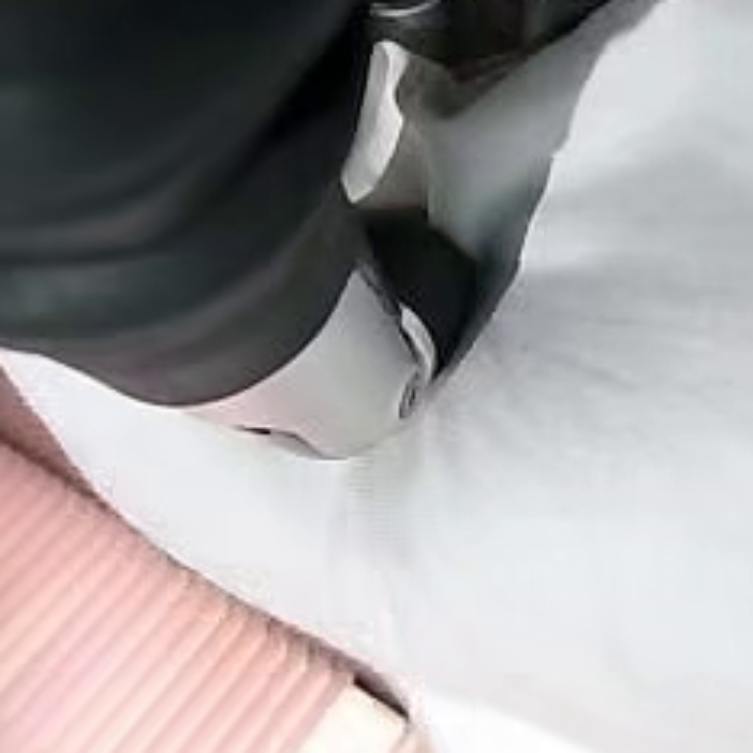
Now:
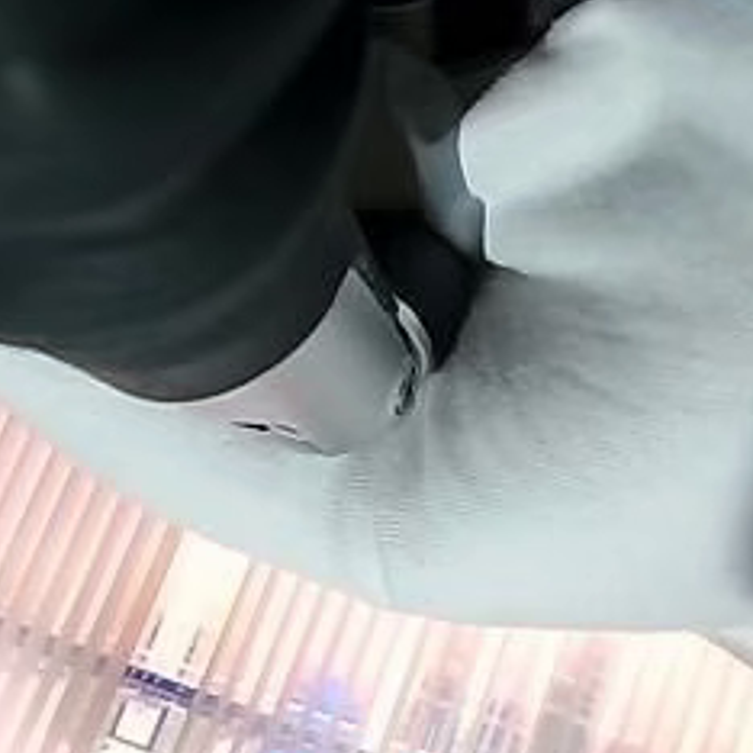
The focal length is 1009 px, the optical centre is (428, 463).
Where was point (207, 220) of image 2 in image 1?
on the gripper
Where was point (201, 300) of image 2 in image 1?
on the gripper
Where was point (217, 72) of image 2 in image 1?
on the gripper
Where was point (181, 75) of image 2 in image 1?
on the gripper
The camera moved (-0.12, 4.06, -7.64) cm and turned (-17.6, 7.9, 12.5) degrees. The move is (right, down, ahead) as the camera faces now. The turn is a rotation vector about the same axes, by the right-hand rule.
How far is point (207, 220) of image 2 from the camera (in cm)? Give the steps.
Same point in image 1: it moves with the camera, so can't triangulate
Estimated depth ≈ 8.7 cm
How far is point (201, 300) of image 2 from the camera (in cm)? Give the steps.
Same point in image 1: it moves with the camera, so can't triangulate
Estimated depth ≈ 9.2 cm
